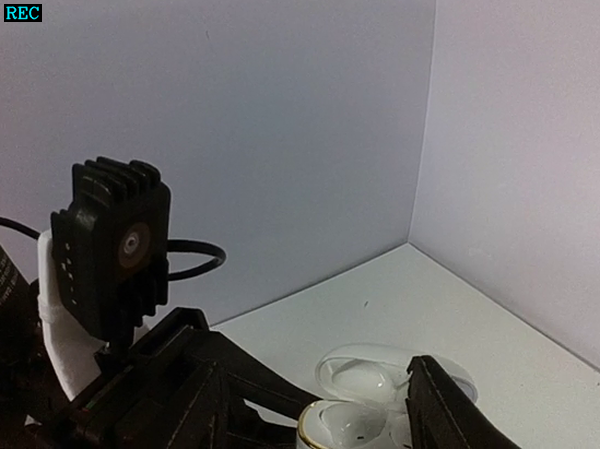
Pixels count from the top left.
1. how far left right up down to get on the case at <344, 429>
Right 0.8 cm, down 1.6 cm
